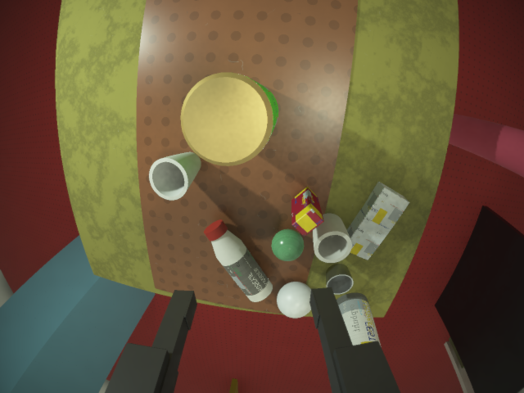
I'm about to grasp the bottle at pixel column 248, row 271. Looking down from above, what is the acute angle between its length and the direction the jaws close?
62°
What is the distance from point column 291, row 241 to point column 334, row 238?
68 millimeters
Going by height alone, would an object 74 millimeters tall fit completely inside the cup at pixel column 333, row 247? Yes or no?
no
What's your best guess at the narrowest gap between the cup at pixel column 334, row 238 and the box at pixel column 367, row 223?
5 millimeters
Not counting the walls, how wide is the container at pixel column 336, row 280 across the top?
37 millimeters
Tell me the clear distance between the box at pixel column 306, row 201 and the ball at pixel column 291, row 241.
24 millimeters
